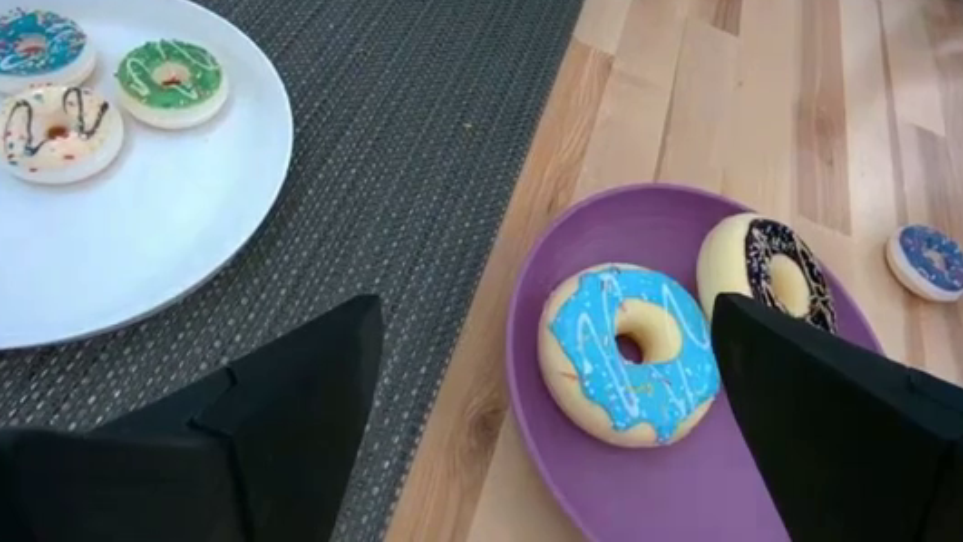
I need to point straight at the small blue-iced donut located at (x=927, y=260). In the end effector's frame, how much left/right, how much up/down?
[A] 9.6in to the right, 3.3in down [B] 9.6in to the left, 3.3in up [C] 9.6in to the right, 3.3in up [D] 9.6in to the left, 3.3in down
[A]

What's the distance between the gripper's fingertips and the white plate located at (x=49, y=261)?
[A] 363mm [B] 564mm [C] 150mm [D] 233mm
[D]

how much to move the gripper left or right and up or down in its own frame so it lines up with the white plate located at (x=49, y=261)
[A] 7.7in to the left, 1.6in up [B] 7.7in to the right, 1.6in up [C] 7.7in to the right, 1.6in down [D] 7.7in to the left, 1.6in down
[D]

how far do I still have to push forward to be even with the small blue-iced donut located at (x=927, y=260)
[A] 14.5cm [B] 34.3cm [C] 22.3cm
[C]

